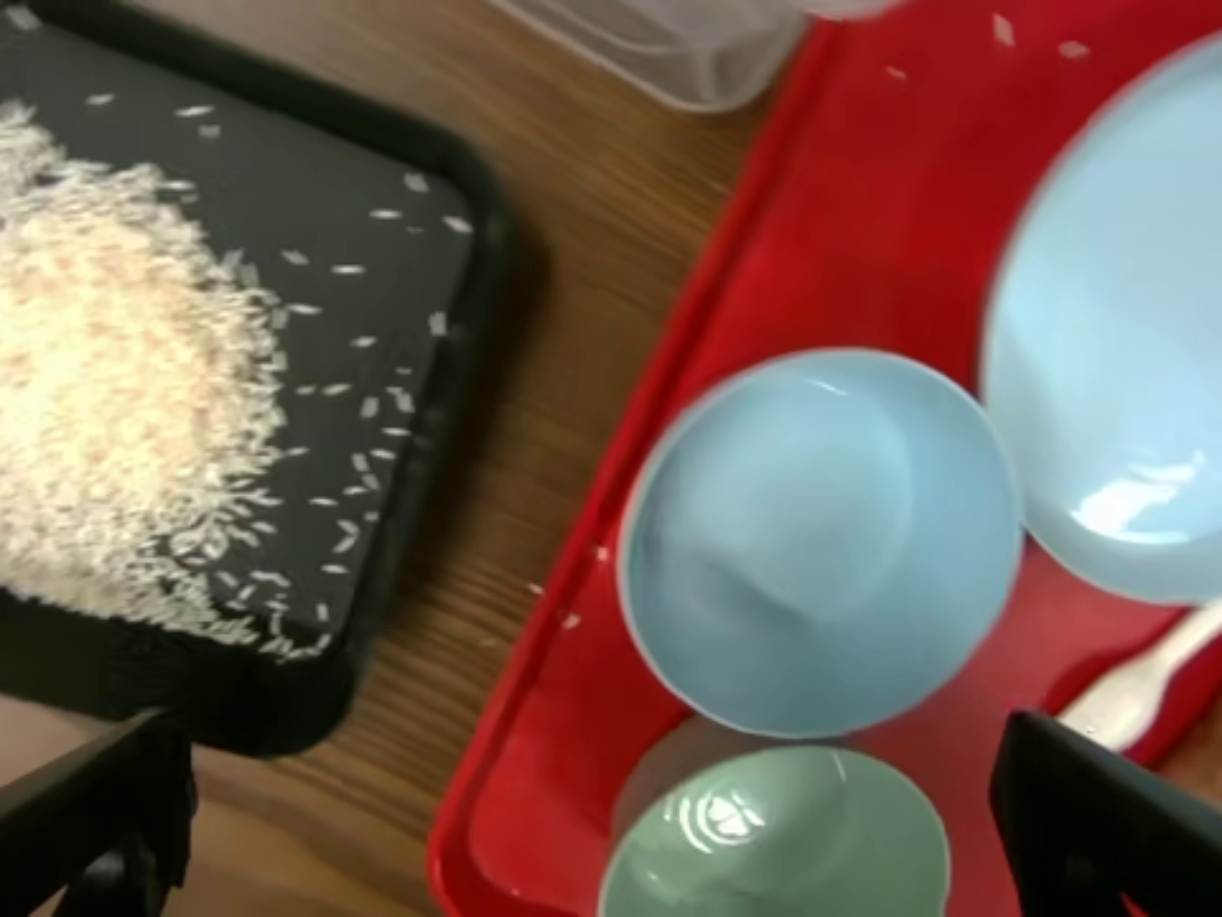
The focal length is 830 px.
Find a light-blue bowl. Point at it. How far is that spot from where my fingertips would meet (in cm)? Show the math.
Where the fingertips would meet: pixel (591, 754), depth ≈ 9.5 cm
Light-blue bowl: pixel (821, 536), depth ≈ 28.5 cm
Ahead = object depth - fingertip depth = 28.5 - 9.5 = 19.0 cm
Right of the fingertips ≈ 7.7 cm
Down from the fingertips ≈ -0.8 cm
Distance = sqrt(ahead^2 + right^2 + down^2) = sqrt(19.0^2 + 7.7^2 + (-0.8)^2) = 20.5 cm
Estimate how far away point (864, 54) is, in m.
0.244
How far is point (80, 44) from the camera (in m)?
0.220
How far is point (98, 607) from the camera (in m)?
0.263
